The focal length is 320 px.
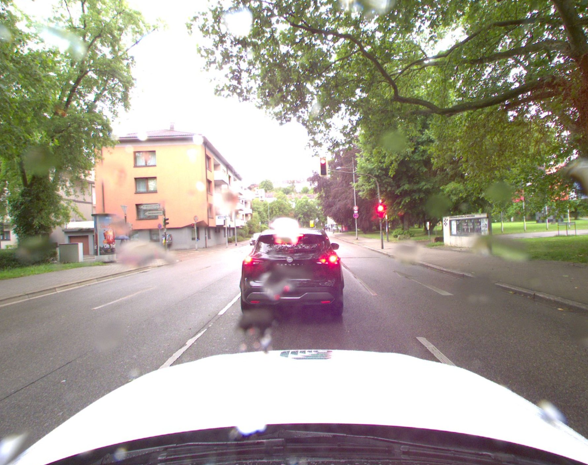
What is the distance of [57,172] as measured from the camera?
17.8m

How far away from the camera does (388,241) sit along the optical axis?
30412 millimetres

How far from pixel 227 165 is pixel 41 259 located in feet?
108

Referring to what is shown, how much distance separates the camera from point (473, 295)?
284 inches

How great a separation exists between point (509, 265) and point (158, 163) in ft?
108

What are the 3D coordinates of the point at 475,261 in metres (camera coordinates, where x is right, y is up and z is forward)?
(6.91, -1.09, 11.98)

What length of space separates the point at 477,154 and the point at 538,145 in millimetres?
9626

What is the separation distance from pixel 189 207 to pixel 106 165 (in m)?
9.66

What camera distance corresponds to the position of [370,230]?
61.5 metres

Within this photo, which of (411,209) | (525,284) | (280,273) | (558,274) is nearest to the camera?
(280,273)

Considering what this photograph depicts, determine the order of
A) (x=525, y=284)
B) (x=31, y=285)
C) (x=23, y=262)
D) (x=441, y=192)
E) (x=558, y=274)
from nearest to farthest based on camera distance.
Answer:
1. (x=525, y=284)
2. (x=558, y=274)
3. (x=31, y=285)
4. (x=23, y=262)
5. (x=441, y=192)

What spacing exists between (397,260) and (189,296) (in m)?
10.6

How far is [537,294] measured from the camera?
261 inches

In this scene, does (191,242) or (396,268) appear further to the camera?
(191,242)

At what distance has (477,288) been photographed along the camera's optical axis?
796cm

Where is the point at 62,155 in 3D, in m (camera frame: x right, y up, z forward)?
(-10.84, 3.57, 15.25)

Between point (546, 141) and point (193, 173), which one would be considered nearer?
point (546, 141)

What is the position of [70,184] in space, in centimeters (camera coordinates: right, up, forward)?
(-1098, 230, 1600)

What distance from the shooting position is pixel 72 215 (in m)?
20.7

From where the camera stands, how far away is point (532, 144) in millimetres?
19734

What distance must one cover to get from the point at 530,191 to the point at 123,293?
19.6m

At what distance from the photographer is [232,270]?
42.6 ft

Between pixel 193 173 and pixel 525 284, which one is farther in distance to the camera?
pixel 193 173
